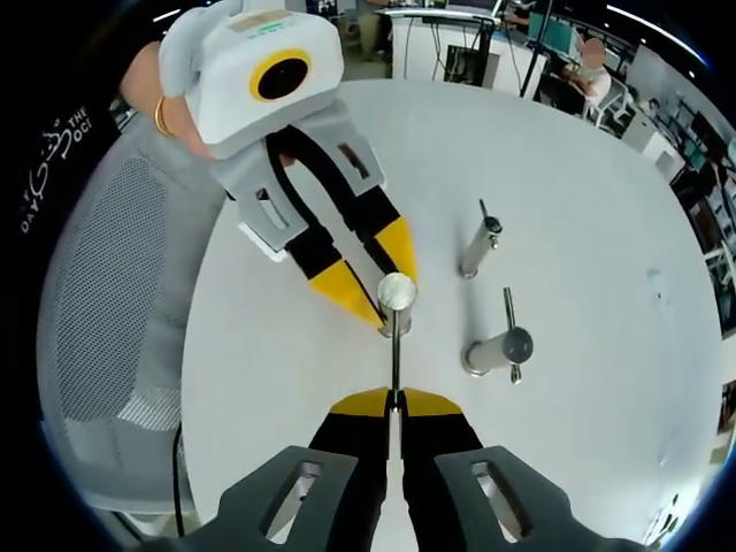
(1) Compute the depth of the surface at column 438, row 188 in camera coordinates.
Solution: 0.232m
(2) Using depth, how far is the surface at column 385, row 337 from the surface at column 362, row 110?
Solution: 0.329m
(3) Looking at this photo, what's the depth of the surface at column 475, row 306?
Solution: 0.181m
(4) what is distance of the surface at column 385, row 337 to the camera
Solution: 0.173m
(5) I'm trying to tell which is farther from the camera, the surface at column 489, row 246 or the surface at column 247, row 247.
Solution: the surface at column 247, row 247
